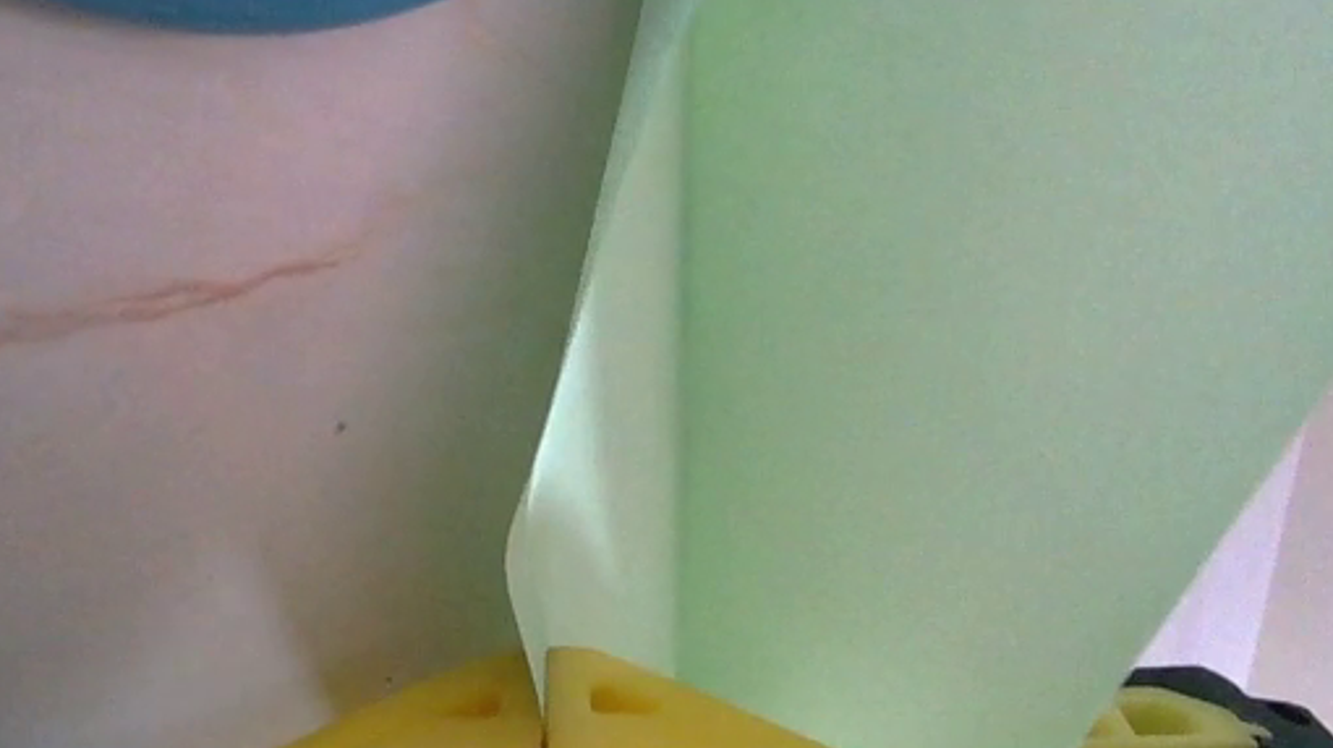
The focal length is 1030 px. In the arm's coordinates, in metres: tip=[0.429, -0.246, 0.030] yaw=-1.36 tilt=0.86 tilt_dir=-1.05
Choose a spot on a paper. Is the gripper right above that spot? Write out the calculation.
Paper: pixel (947, 296)
Spot straight below the gripper: (475, 666)
Error right in the picture ≈ 0.044 m
Error up in the picture ≈ 0.034 m
Picture right, in the arm's axes = (cos(yaw), sin(yaw)) = (cos(-1.36), sin(-1.36)) = (0.209, -0.978)
Picture up, in the arm's axes = (-sin(yaw), cos(yaw)) = (0.978, 0.209)
Move = error right × picture right + error up × picture up = 0.044 × (0.209, -0.978) + 0.034 × (0.978, 0.209) = (0.042, -0.036) m
Target = tip + move = (0.429, -0.246) + (0.042, -0.036) = (0.471, -0.282) m
Length of the move = √(0.042² + (-0.036)²) = 0.055 m
Lined up (within 0.02 m)? 0.055 ≥ 0.02, so no
